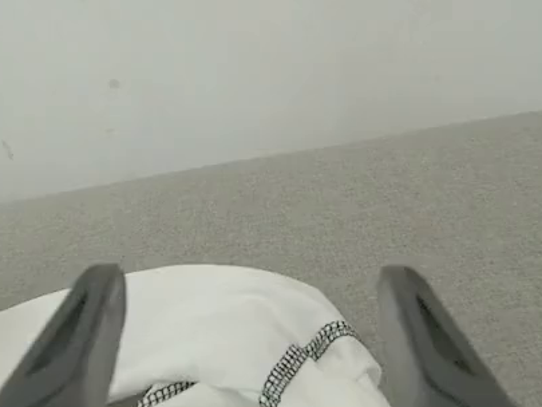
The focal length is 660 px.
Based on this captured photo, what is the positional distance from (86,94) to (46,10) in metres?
0.09

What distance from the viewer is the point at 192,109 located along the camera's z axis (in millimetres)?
668

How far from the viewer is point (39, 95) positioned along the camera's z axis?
2.125 ft

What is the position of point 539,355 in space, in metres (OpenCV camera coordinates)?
(0.118, 0.067, 0.292)

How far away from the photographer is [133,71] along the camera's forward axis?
25.31 inches

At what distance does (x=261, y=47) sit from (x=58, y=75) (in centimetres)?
20.0

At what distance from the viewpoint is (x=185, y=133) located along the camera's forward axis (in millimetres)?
680

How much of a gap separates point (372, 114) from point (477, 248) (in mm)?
340

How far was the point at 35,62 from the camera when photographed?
631 millimetres

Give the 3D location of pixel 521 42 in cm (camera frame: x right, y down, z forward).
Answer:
(24.9, -16.1, 66.3)

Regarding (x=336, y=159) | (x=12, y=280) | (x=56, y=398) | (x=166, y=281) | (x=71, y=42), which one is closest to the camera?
(x=56, y=398)

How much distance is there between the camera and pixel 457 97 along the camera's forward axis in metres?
0.69

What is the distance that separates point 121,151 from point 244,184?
250mm

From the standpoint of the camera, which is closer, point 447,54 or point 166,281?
point 166,281

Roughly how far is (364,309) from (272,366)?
0.09m

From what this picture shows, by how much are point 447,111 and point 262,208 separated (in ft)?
1.09

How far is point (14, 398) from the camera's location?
80 millimetres

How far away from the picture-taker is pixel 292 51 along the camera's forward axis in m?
0.65

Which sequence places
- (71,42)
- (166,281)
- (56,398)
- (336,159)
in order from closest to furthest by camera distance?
(56,398) < (166,281) < (336,159) < (71,42)

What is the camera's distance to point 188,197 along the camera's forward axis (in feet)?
1.55

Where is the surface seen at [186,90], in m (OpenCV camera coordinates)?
(-0.085, -0.112, 0.657)

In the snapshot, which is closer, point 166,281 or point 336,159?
point 166,281
